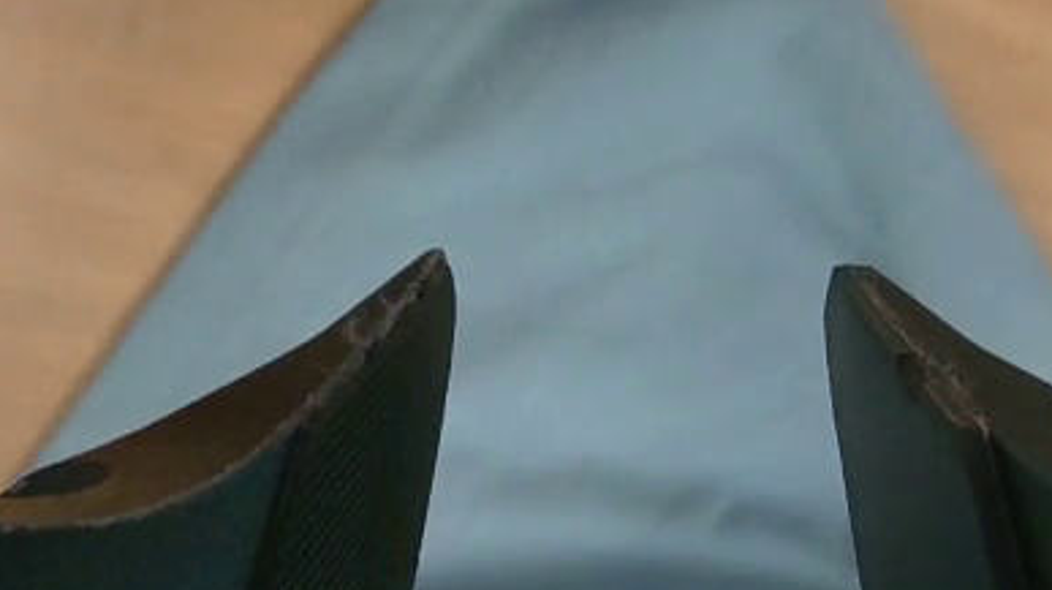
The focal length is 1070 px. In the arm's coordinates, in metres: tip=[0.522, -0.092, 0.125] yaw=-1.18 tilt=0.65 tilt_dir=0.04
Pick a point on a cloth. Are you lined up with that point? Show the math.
Cloth: at (634, 91)
Spot straight below the gripper: (536, 110)
Error right in the image ≈ 0.024 m
Error up in the image ≈ 0.003 m
Image right, in the arm's axes = (cos(yaw), sin(yaw)) = (cos(-1.18), sin(-1.18)) = (0.381, -0.925)
Image up, in the arm's axes = (-sin(yaw), cos(yaw)) = (0.925, 0.381)
Move = error right × image right + error up × image up = 0.024 × (0.381, -0.925) + 0.003 × (0.925, 0.381) = (0.012, -0.021) m
New position = tip + move = (0.522, -0.092) + (0.012, -0.021) = (0.534, -0.113) m
Distance to move = √(0.012² + (-0.021)²) = 0.024 m
Lined up (within 0.02 m)? 0.024 ≥ 0.02, so no
